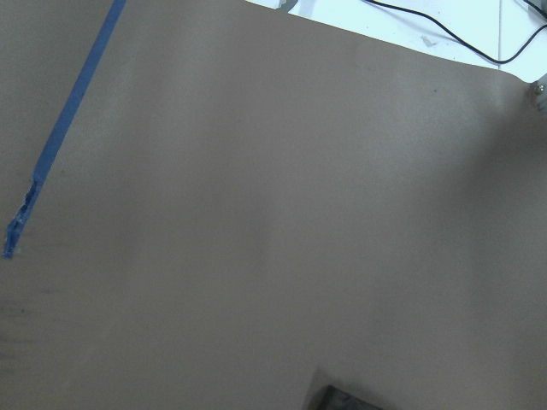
Q1. How far does the surface at 375,301 lie from the point of view of this shot?
A1. The camera is 28.2 centimeters from the surface at 375,301.

Q2. What distance is the surface at 351,356 from the camera at?
A2. Close to 26.8 centimeters.

Q3. At what distance from the camera does the surface at 263,113 appear?
A3. 31.6 centimeters, roughly.

Q4. how far away is the surface at 224,19 from the camera in this shot
A4. Maybe 33.8 centimeters.

